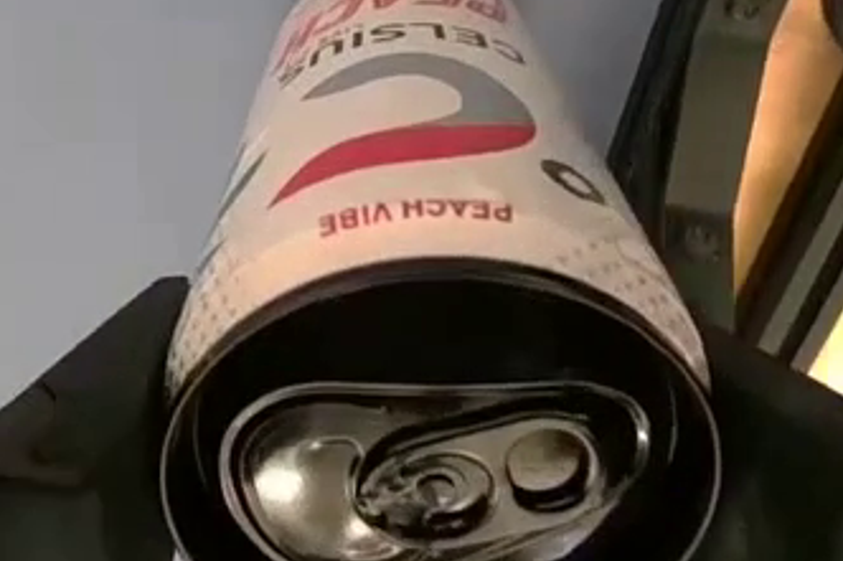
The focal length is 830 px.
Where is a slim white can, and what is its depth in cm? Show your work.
Position in the image: (402, 219)
Edges: (191, 284), (674, 284)
Size in pixels = 674 - 191 = 483 px
Physical size ≈ 4.8 cm
Depth = focal length × physical size / size in pixels = 830 × 4.8 / 483 = 8.2 cm
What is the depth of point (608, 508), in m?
0.078
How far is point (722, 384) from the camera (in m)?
0.081
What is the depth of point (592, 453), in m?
0.076
